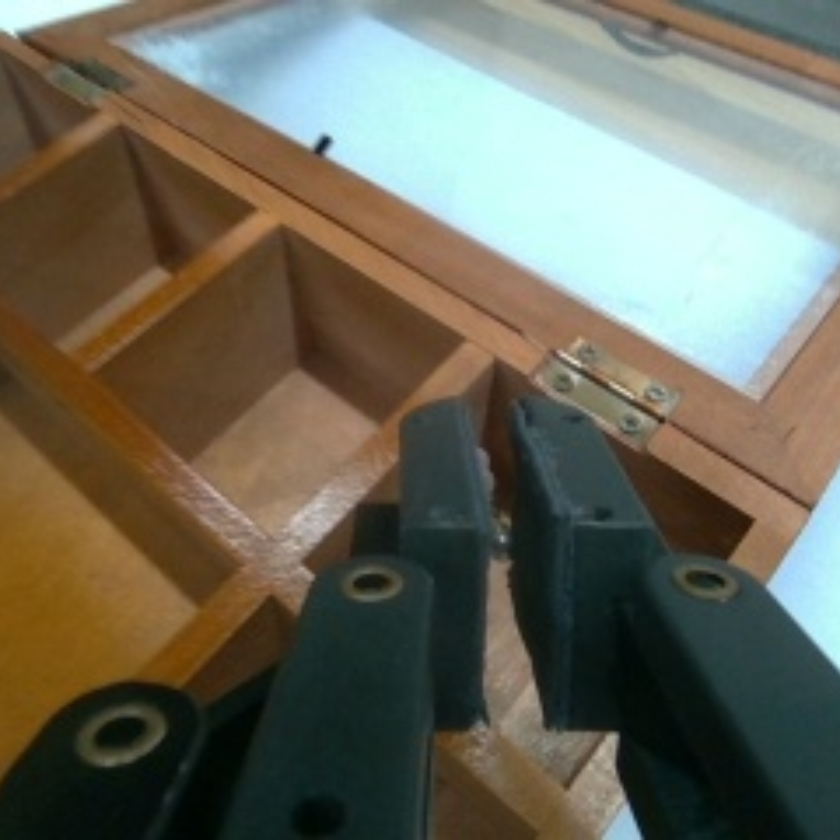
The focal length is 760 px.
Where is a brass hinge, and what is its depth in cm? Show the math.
Position in the image: (586, 376)
Edge pixels: (554, 355), (661, 422)
Size in pixels = √((661 - 554)² + (422 - 355)²) = 126 px
True size ≈ 2.4 cm
Distance from the camera = focal length × true size / size in pixels = 760 × 2.4 / 126 = 14.5 cm
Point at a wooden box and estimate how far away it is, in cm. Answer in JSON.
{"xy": [71, 519], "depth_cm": 19.4}
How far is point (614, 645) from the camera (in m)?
0.077
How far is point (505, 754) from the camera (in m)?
0.113
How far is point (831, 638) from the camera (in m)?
0.171
